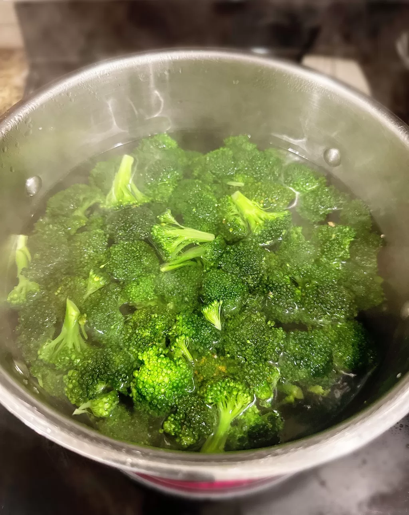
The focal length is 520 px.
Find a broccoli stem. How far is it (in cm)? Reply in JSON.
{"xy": [125, 187], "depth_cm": 44.5}
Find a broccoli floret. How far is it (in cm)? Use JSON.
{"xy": [226, 408], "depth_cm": 34.6}
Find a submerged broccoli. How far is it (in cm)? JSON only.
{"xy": [23, 281], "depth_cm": 39.7}
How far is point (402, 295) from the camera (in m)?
0.393
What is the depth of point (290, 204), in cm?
44.8
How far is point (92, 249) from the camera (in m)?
0.406
